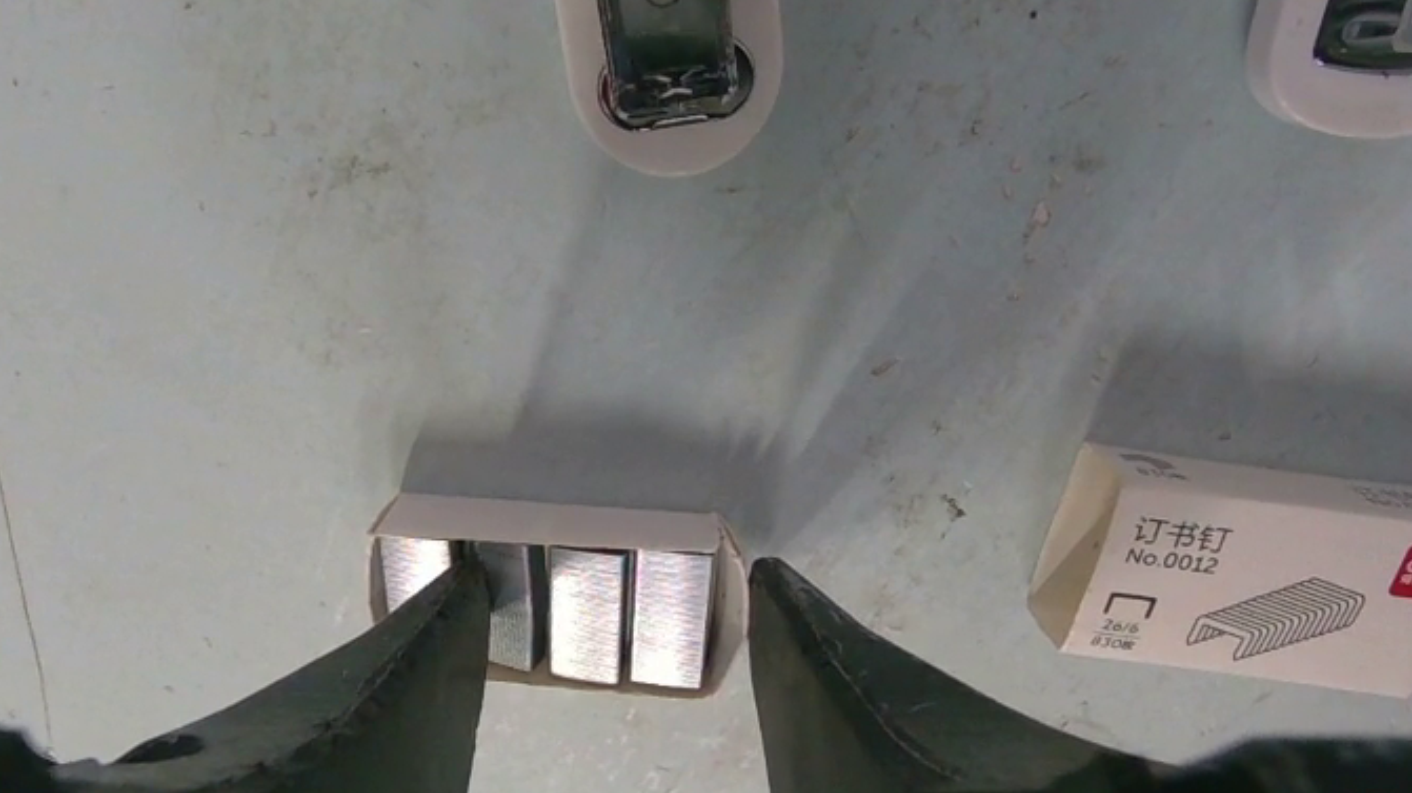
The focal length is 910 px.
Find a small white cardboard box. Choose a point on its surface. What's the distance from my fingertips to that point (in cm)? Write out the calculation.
Where the fingertips would meet: pixel (611, 579), depth ≈ 14.9 cm
Small white cardboard box: pixel (1223, 568), depth ≈ 13.0 cm
Ahead = object depth - fingertip depth = 13.0 - 14.9 = -1.9 cm
Right of the fingertips ≈ 8.9 cm
Down from the fingertips ≈ -0.4 cm
Straight-line distance = sqrt(ahead^2 + right^2 + down^2) = sqrt((-1.9)^2 + 8.9^2 + (-0.4)^2) = 9.1 cm
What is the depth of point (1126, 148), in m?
0.121
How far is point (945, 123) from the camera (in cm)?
12.2
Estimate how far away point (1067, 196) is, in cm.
12.5
